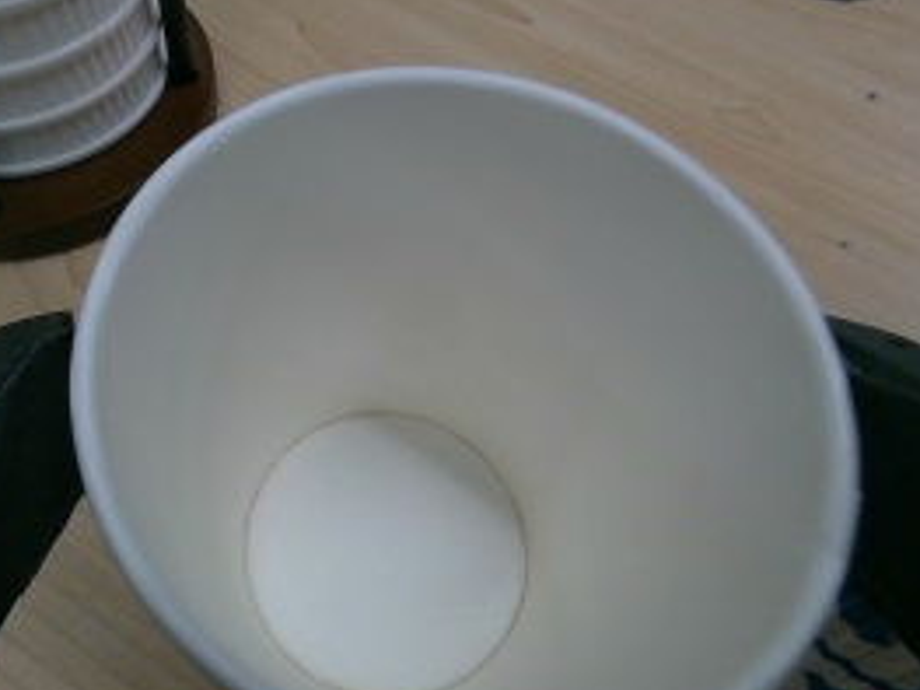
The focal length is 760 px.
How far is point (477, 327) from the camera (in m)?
0.11
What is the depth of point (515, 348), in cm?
10.9
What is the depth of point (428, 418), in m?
0.14
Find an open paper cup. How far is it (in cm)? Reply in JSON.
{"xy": [473, 401], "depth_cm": 12.6}
